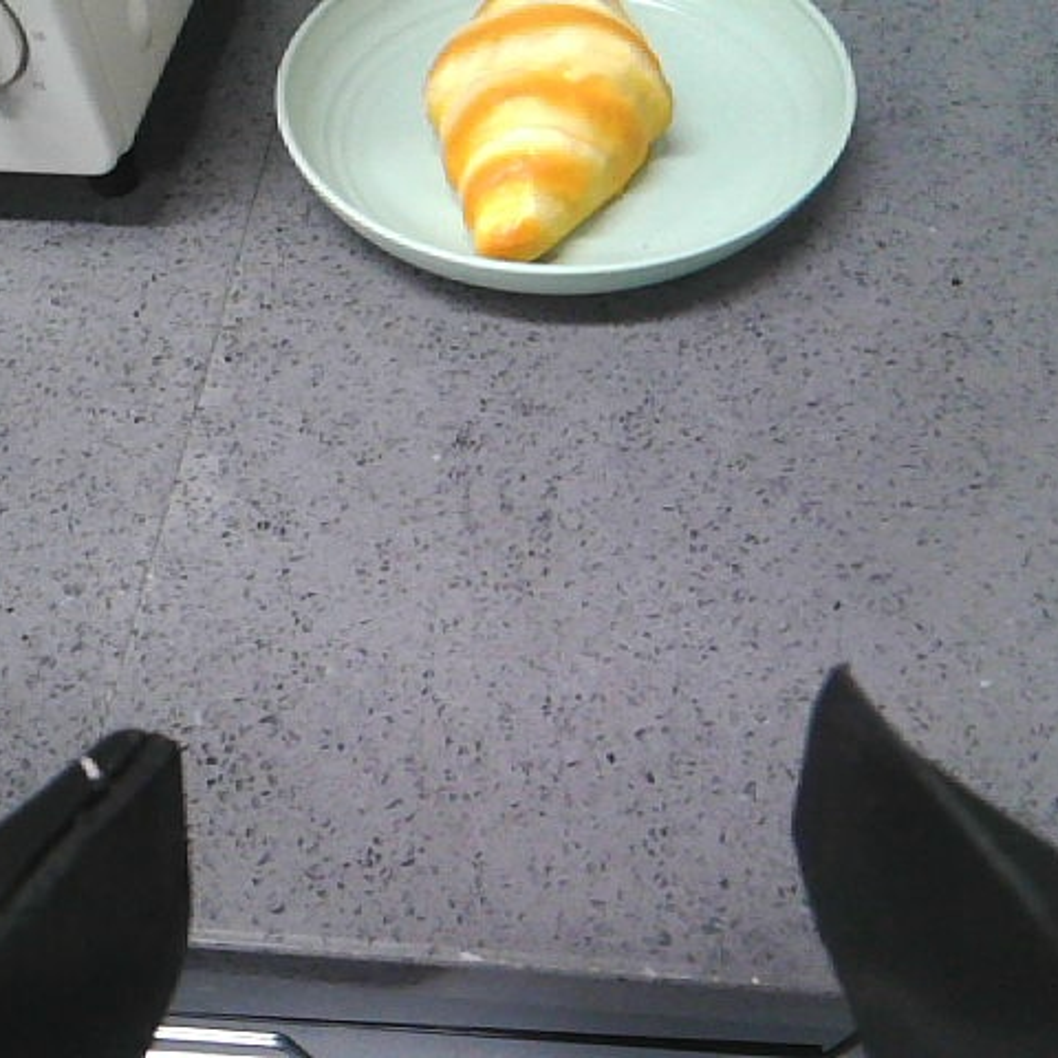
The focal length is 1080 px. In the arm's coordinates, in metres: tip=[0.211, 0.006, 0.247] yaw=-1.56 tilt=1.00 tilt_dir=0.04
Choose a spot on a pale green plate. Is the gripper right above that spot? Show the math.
Pale green plate: at (765, 109)
Going straight down, the gripper lands at: (526, 1055)
Offset right in the image ≈ 0.098 m
Offset up in the image ≈ 0.302 m
Image right, in the arm's axes = (cos(yaw), sin(yaw)) = (cos(-1.56), sin(-1.56)) = (0.011, -1.000)
Image up, in the arm's axes = (-sin(yaw), cos(yaw)) = (1.000, 0.011)
Move = offset right × image right + offset up × image up = 0.098 × (0.011, -1.000) + 0.302 × (1.000, 0.011) = (0.303, -0.095) m
New position = tip + move = (0.211, 0.006) + (0.303, -0.095) = (0.514, -0.089) m
Distance to move = √(0.303² + (-0.095)²) = 0.318 m
Lined up (within 0.02 m)? 0.318 ≥ 0.02, so no
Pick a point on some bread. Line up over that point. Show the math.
Bread: at (543, 113)
Going straight down, the gripper lands at: (526, 1055)
Offset right in the image ≈ 0.018 m
Offset up in the image ≈ 0.258 m
Image right, in the arm's axes = (cos(yaw), sin(yaw)) = (cos(-1.56), sin(-1.56)) = (0.011, -1.000)
Image up, in the arm's axes = (-sin(yaw), cos(yaw)) = (1.000, 0.011)
Move = offset right × image right + offset up × image up = 0.018 × (0.011, -1.000) + 0.258 × (1.000, 0.011) = (0.258, -0.015) m
New position = tip + move = (0.211, 0.006) + (0.258, -0.015) = (0.469, -0.009) m
Distance to move = √(0.258² + (-0.015)²) = 0.258 m
Lined up to begin with (within 0.02 m)? 0.258 ≥ 0.02, so no
